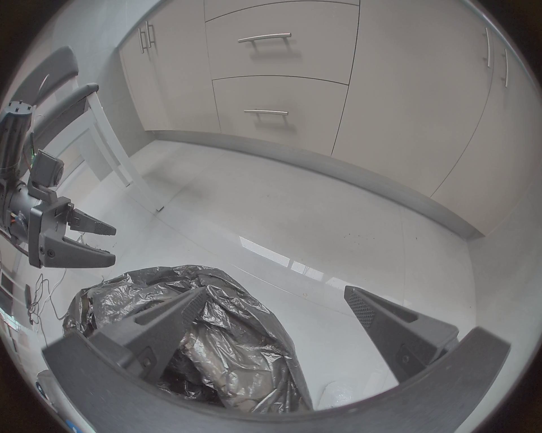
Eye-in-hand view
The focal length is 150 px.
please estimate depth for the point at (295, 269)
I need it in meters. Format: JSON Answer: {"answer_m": 0.336}
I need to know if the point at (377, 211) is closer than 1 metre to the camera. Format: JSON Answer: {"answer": true}
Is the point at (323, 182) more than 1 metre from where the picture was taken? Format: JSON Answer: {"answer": false}
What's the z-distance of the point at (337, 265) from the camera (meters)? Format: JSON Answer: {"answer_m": 0.338}
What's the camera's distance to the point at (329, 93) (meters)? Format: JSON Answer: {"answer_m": 0.298}
